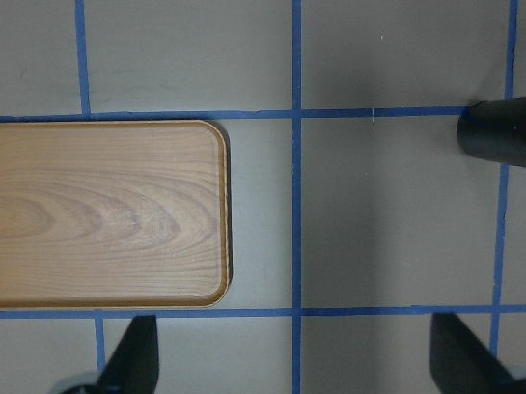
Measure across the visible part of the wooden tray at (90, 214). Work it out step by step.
Actual size ≈ 22.2 cm
Edges: (92, 123), (95, 306)
Size in pixels = √((95 - 92)² + (306 - 123)²) = 183 px
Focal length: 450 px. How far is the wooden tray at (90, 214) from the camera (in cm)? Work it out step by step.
Depth = focal length × actual size / size in pixels = 450 × 22.2 / 183 = 54.6 cm
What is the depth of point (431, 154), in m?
0.518
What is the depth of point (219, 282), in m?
0.537
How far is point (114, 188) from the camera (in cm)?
52.4
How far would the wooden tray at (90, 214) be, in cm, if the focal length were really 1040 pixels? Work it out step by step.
Depth = focal length × actual size / size in pixels = 1040 × 22.2 / 183 = 126.2 cm
